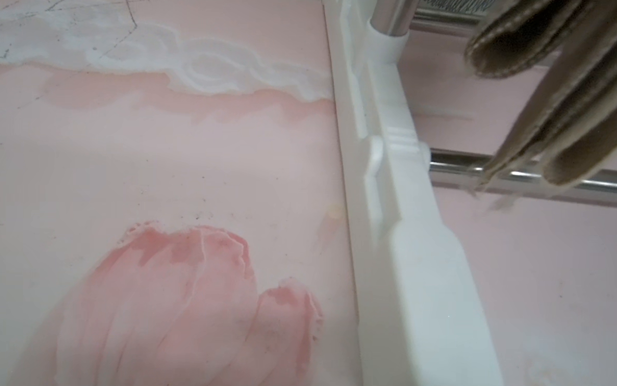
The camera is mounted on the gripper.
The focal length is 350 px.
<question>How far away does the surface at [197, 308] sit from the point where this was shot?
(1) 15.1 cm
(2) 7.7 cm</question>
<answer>(1)</answer>
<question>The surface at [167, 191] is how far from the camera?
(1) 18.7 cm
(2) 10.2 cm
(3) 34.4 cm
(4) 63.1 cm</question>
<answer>(1)</answer>
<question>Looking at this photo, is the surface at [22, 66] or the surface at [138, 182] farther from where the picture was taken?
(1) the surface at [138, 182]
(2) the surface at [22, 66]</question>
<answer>(2)</answer>
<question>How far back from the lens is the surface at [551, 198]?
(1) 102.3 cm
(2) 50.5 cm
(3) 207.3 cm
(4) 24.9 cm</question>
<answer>(4)</answer>
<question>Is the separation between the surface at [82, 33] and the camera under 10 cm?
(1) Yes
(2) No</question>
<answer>(2)</answer>
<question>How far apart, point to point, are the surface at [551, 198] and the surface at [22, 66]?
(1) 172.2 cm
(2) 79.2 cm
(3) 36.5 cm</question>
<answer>(3)</answer>
